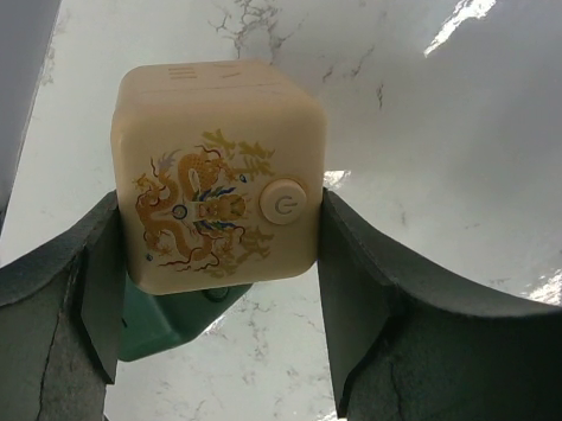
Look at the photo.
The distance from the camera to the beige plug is 0.114 m.
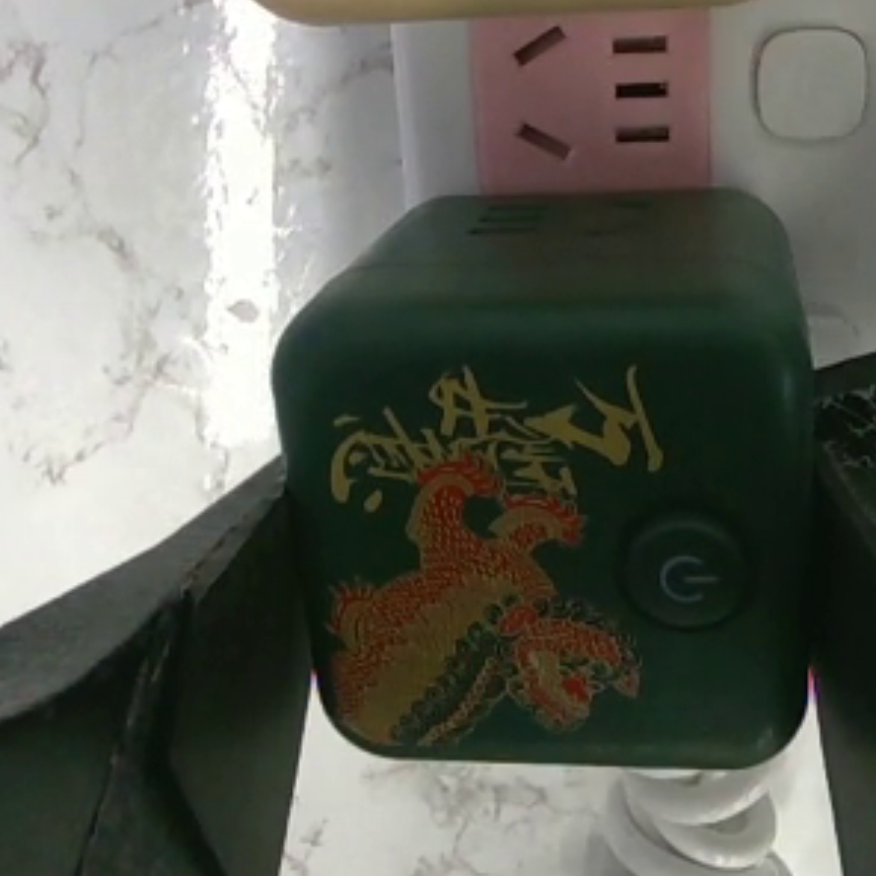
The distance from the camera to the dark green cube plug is 0.116 m.
